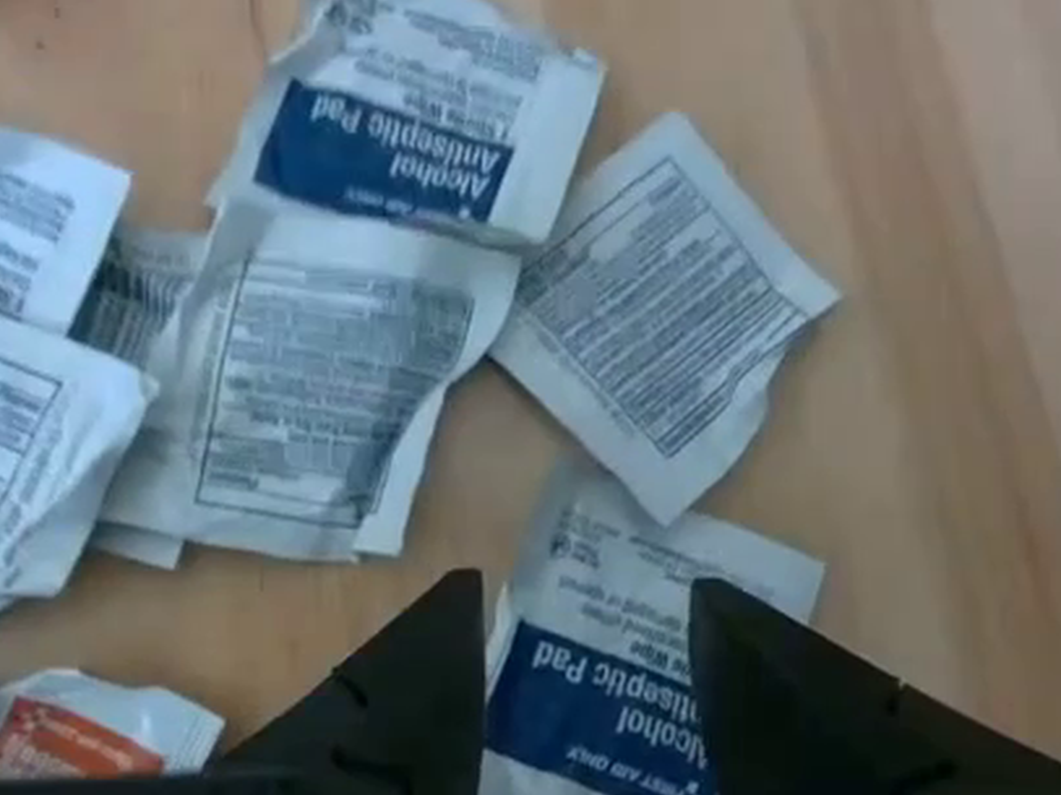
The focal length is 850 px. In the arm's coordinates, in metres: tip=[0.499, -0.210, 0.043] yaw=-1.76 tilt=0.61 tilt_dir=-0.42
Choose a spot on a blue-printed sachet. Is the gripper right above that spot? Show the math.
Blue-printed sachet: pixel (577, 705)
Spot straight below the gripper: (577, 618)
Error right in the picture ~ -0.001 m
Error up in the picture ~ -0.012 m
Picture right, in the arm's axes = (cos(yaw), sin(yaw)) = (cos(-1.76), sin(-1.76)) = (-0.188, -0.982)
Picture up, in the arm's axes = (-sin(yaw), cos(yaw)) = (0.982, -0.188)
Move = error right * picture right + error up * picture up = -0.001 * (-0.188, -0.982) + (-0.012) * (0.982, -0.188) = (-0.012, 0.003) m
Goal = tip + move = (0.499, -0.210) + (-0.012, 0.003) = (0.487, -0.207) m
Distance to move = sqrt((-0.012)**2 + 0.003**2) = 0.012 m
Lined up (within 0.02 m)? 0.012 < 0.02, so yes
